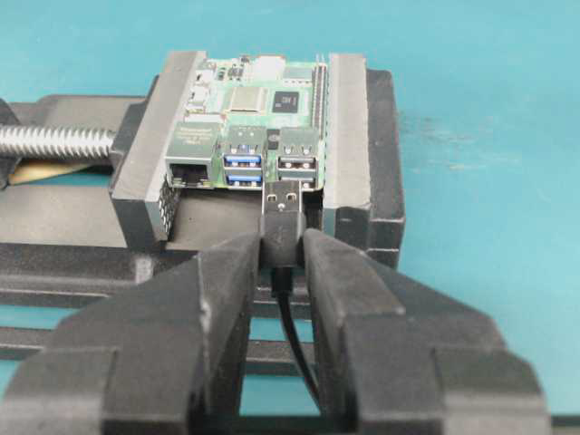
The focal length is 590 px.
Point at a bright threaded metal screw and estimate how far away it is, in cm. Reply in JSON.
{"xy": [21, 140], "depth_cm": 25.1}
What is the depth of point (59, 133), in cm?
25.1
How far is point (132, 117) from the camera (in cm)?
24.9
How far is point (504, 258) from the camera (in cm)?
25.7
